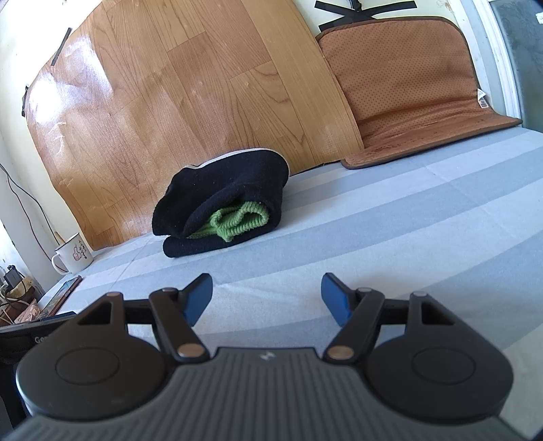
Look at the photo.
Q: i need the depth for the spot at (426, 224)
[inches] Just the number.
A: 7.0
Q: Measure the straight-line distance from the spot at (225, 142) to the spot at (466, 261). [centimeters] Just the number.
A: 37.4
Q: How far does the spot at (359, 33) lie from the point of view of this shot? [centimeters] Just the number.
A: 29.0
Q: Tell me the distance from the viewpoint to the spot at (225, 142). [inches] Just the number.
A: 15.7
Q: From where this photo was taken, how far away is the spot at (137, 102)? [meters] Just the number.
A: 0.371
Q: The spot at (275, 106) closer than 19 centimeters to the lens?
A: No
